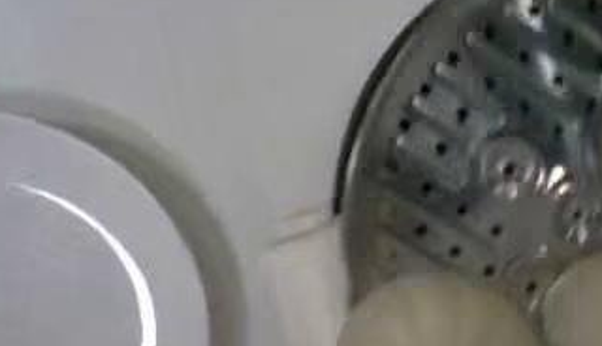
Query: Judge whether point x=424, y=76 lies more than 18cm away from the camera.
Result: yep
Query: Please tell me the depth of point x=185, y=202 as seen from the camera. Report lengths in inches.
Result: around 19.7in
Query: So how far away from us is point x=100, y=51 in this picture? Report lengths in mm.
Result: around 491mm
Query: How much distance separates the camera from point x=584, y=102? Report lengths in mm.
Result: around 345mm
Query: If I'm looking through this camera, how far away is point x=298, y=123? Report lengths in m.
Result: around 0.494m
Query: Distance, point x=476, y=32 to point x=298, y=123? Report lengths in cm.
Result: around 18.6cm
